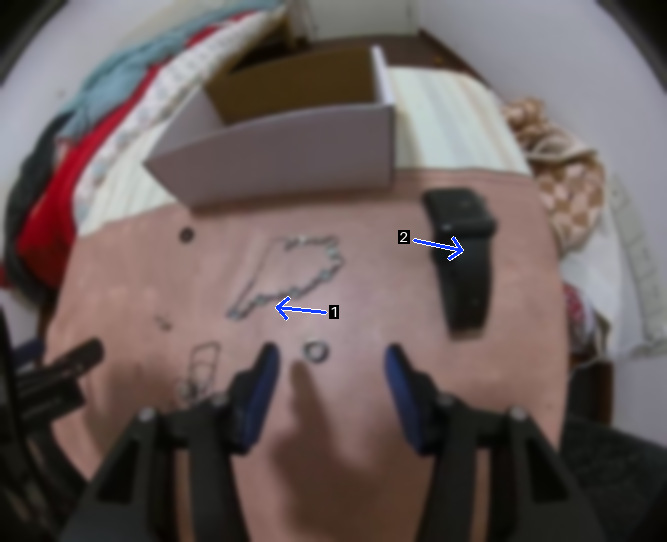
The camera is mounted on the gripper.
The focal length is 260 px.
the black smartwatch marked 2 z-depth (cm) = 10.1
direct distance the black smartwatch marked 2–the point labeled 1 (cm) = 10.7
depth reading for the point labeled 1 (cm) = 15.3
